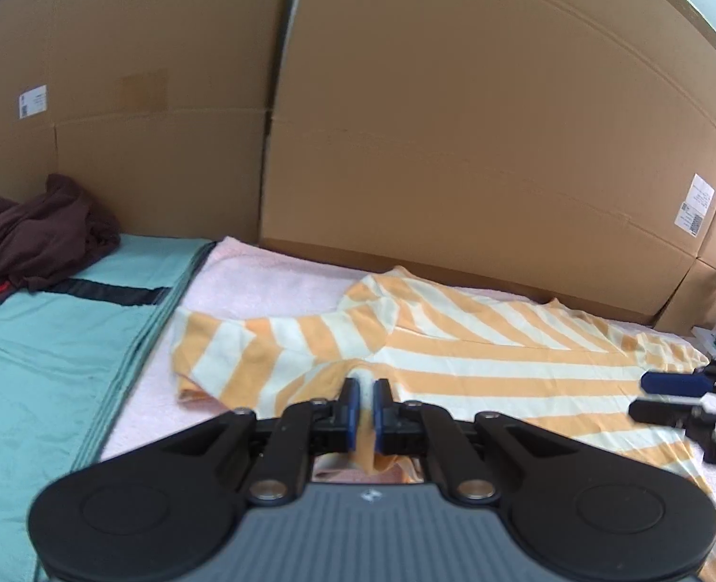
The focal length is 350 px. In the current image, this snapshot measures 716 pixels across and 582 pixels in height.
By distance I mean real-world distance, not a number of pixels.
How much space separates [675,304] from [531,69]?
19.26 inches

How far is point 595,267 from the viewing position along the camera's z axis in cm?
40.4

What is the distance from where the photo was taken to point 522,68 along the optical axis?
0.274 metres

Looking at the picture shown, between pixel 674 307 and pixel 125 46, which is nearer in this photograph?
pixel 125 46

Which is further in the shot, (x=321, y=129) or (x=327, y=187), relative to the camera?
(x=327, y=187)

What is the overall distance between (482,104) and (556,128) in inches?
3.53

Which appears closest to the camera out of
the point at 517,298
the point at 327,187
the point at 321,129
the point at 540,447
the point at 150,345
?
the point at 540,447

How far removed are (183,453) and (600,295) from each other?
54.0 centimetres

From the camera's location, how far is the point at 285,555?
4.2 centimetres

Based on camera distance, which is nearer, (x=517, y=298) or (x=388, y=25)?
(x=388, y=25)

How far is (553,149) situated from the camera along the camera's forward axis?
31.9 cm

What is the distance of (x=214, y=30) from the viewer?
282 mm

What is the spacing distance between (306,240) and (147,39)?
32.2cm

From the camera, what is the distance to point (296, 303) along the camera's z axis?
1.108 feet

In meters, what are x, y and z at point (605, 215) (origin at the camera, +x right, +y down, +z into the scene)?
(0.308, -0.097, 0.357)

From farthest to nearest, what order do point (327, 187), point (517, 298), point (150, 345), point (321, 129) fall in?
point (517, 298)
point (327, 187)
point (321, 129)
point (150, 345)

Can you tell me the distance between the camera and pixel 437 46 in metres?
0.270

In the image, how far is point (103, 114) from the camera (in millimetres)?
318

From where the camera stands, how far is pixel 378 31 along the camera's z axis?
0.868ft

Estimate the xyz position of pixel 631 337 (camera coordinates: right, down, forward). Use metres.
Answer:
(0.360, 0.059, 0.362)

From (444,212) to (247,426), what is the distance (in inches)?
13.17

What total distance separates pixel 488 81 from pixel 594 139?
0.471 ft

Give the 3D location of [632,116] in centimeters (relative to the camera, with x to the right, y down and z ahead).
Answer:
(31.7, -20.9, 28.3)
